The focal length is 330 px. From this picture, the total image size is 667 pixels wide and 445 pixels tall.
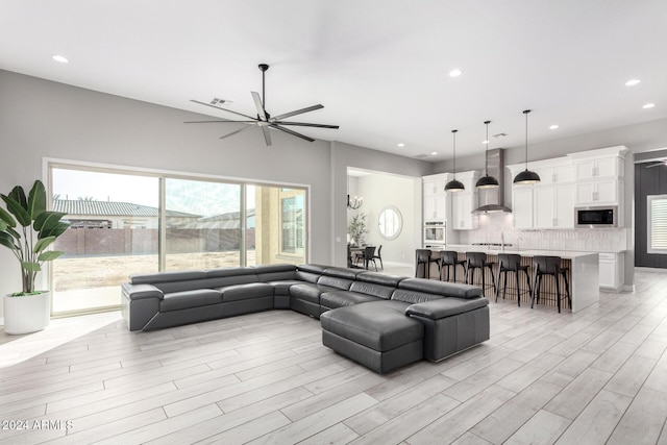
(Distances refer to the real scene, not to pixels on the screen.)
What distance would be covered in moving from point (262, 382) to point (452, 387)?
161cm

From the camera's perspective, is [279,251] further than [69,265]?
Yes

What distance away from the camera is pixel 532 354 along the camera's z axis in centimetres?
347

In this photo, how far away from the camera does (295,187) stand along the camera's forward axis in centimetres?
754

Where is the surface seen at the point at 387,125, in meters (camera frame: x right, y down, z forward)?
(1.10, -1.98, 6.79)

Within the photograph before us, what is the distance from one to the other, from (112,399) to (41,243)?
2871 mm

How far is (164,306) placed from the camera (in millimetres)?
4336

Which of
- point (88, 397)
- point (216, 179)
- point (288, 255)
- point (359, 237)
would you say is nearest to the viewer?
point (88, 397)

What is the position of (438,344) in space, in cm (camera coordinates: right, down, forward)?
(101, 117, 319)

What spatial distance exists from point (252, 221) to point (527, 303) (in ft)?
17.9

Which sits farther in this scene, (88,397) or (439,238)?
(439,238)

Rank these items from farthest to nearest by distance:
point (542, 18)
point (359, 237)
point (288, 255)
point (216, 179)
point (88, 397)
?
point (359, 237)
point (288, 255)
point (216, 179)
point (542, 18)
point (88, 397)

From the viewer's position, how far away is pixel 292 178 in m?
7.42

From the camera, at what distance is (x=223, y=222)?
6609 mm

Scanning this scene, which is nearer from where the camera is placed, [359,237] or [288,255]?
[288,255]

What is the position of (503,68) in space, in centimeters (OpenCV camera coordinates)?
(221, -200, 431)

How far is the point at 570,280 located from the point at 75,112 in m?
8.16

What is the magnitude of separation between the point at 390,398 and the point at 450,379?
2.17ft

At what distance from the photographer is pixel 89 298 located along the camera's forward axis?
17.1 feet

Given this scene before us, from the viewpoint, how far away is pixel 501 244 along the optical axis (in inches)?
341

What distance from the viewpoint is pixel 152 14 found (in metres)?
3.24

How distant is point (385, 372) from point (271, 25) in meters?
3.57

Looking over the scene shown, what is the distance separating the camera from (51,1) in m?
3.07
